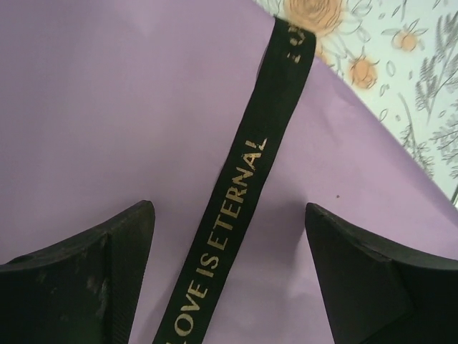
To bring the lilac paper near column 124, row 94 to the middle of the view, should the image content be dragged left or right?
Right.
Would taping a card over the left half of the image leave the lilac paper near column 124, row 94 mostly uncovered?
No.
